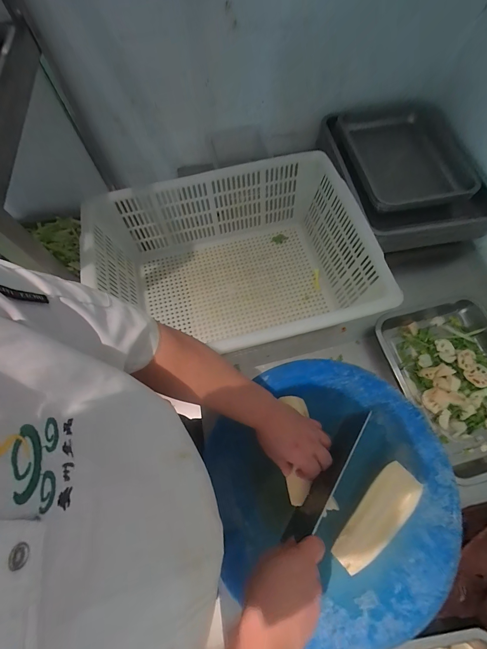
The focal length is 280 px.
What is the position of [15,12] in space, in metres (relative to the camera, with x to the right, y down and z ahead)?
(-0.423, -0.579, 0.520)

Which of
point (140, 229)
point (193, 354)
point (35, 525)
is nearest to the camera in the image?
point (35, 525)

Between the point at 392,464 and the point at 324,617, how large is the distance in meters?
0.237

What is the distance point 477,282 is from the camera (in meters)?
0.742

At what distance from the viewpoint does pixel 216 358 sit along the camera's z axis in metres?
0.378

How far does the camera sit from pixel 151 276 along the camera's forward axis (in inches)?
28.74

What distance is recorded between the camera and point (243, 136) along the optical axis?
88.0 cm

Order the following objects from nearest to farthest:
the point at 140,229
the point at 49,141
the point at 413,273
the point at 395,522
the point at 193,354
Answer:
the point at 193,354, the point at 395,522, the point at 140,229, the point at 413,273, the point at 49,141

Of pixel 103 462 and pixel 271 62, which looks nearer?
pixel 103 462

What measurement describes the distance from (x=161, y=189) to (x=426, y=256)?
0.708 m

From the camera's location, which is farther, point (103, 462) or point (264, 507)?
point (264, 507)

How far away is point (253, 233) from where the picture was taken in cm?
76.1

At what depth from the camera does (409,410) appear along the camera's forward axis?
508mm

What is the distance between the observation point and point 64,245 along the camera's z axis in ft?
2.803

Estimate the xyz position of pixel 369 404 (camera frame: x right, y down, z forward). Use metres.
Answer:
(0.231, 0.147, 0.514)

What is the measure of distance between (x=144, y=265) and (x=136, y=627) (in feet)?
2.251

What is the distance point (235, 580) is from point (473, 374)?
57.4cm

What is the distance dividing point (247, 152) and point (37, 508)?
105.8cm

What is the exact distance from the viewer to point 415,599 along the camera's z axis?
1.346 ft

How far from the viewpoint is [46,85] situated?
0.646 metres

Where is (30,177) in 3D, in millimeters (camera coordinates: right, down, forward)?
(-768, -531, 1010)

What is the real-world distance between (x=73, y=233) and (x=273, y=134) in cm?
69.3
